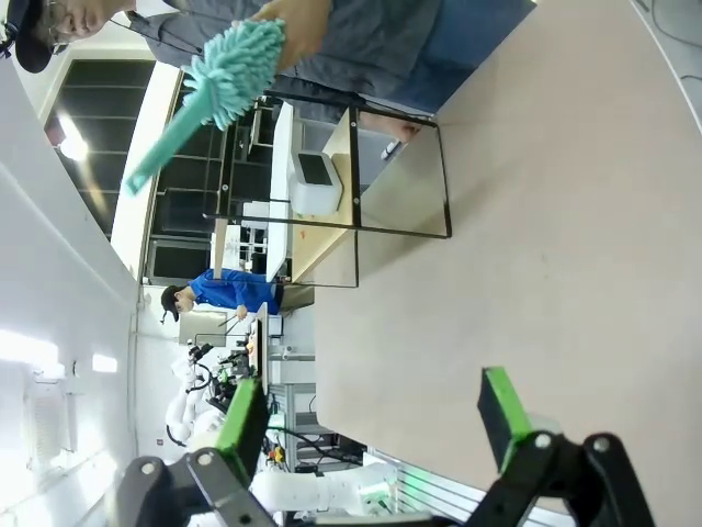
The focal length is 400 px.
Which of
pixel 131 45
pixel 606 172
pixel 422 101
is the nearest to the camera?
pixel 606 172

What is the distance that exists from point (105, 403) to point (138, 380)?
147.3 cm

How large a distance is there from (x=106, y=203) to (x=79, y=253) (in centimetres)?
272.0

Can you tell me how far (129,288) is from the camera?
5369 millimetres

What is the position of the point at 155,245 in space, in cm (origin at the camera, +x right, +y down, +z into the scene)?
(-338.7, -46.4, 624.1)

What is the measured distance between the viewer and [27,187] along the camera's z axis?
2044mm

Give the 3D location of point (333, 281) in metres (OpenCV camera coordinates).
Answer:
(-0.050, 0.027, 1.137)

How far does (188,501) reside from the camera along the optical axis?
9.4cm

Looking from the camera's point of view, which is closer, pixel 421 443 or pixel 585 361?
pixel 585 361

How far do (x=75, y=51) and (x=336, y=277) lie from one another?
22.758 feet

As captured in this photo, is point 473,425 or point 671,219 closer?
point 671,219

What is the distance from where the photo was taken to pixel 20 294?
2.036 metres

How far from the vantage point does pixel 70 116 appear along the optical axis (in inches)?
204.37

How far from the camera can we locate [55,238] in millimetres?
2631

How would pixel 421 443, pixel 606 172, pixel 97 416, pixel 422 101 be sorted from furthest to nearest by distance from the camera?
1. pixel 97 416
2. pixel 422 101
3. pixel 421 443
4. pixel 606 172

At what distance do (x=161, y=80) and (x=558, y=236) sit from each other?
7.670 meters

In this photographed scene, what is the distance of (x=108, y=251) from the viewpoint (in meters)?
4.196

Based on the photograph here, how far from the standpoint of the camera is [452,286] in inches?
22.65

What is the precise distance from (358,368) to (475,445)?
45.4 centimetres

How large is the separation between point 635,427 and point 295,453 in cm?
234.0

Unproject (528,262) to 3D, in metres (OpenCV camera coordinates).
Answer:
(0.205, -0.011, 0.428)

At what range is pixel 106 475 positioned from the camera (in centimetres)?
352.7
